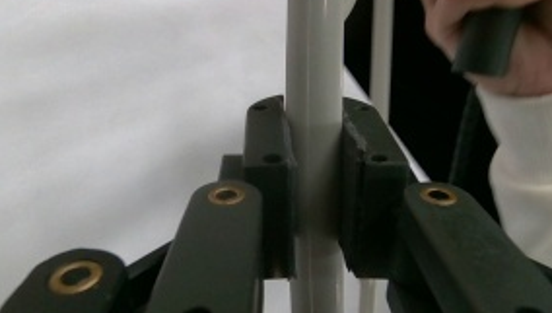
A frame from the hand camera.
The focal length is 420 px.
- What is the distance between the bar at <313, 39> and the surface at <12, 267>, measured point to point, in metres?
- 0.15 metres
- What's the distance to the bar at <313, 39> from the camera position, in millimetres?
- 100 millimetres
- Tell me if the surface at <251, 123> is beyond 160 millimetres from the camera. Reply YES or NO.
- NO
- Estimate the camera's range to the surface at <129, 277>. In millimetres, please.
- 70 millimetres
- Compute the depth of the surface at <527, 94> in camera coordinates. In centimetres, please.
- 20 centimetres
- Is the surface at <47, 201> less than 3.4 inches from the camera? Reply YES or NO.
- NO
